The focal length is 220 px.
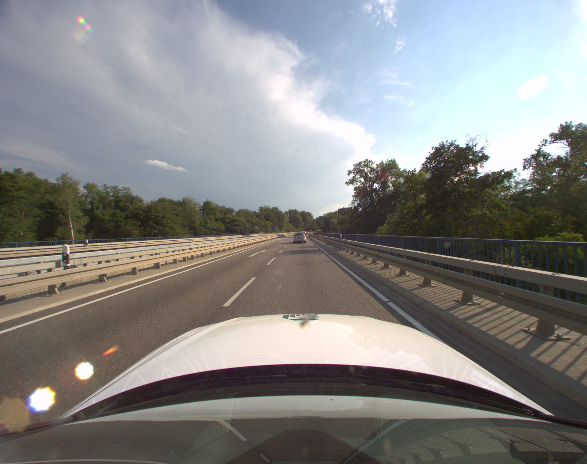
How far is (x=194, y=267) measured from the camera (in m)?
10.0

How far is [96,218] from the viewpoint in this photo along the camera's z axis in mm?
72007

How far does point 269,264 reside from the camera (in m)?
10.3

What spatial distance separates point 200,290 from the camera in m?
5.96

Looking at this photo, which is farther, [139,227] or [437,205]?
[139,227]

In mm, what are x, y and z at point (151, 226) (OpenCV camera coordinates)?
(-48767, -1495, 73157)

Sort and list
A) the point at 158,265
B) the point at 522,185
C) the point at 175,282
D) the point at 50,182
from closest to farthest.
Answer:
1. the point at 175,282
2. the point at 158,265
3. the point at 522,185
4. the point at 50,182

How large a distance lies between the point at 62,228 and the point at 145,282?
255ft

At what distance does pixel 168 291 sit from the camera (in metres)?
5.82

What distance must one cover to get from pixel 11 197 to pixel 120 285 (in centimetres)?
6584

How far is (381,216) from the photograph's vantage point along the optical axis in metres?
78.3

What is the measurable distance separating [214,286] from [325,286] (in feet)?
10.3

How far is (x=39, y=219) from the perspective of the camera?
195 feet

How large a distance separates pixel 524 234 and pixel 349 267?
27.6m

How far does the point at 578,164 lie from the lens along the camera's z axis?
109 ft

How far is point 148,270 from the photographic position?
28.6 ft

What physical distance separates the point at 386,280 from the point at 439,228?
1908cm

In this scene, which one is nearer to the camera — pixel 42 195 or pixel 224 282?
pixel 224 282

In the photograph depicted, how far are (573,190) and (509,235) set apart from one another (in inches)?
665

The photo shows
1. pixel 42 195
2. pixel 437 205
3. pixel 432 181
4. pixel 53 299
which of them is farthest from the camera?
pixel 42 195

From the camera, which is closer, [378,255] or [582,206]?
[378,255]

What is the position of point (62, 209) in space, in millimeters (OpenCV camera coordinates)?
(-62177, -5473, 58152)

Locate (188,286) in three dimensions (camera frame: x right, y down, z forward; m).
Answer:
(-3.18, 1.59, 6.41)
